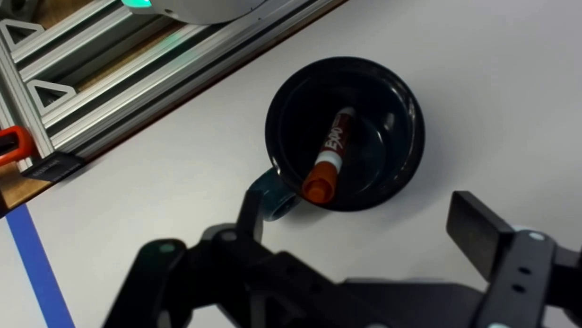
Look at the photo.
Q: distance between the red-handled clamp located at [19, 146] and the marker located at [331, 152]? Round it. ~27 centimeters
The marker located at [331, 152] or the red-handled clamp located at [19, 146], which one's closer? the marker
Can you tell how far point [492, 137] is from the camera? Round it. ~30 centimeters
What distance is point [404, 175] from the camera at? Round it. ~22 centimeters
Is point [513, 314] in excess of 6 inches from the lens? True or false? false
